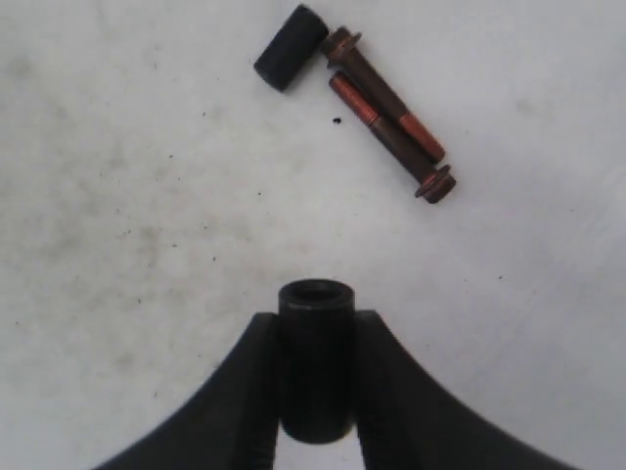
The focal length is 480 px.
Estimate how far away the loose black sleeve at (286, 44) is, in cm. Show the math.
True size: about 1.8 cm
Edge pixels: (274, 35), (307, 60)
Size in pixels = sqrt((307 - 274)^2 + (60 - 35)^2) = 41 px
Distance = focal length * true size / size in pixels = 480 * 1.8 / 41 = 21.1 cm
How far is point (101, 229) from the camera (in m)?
0.232
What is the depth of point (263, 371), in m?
0.088
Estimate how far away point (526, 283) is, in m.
0.235
